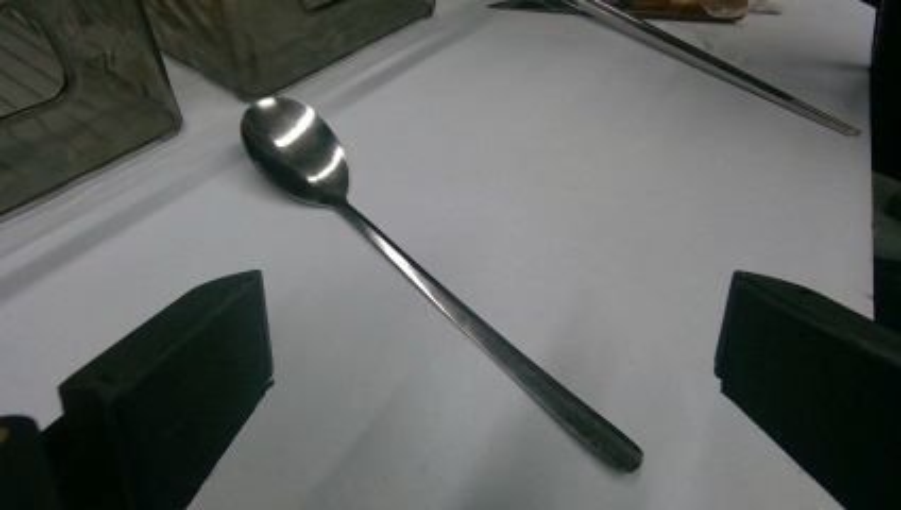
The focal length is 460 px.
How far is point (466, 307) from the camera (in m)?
0.161
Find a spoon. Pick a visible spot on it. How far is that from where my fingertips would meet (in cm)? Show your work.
Where the fingertips would meet: pixel (489, 285), depth ~ 11.4 cm
Spoon: pixel (426, 287), depth ~ 16.3 cm
Forward = object depth - fingertip depth = 16.3 - 11.4 = 4.9 cm
Right of the fingertips ~ -1.8 cm
Down from the fingertips ~ 0.4 cm
Total distance = sqrt(forward**2 + right**2 + down**2) = sqrt(4.9**2 + (-1.8)**2 + 0.4**2) = 5.2 cm
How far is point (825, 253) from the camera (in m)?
0.204
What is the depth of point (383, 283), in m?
0.163
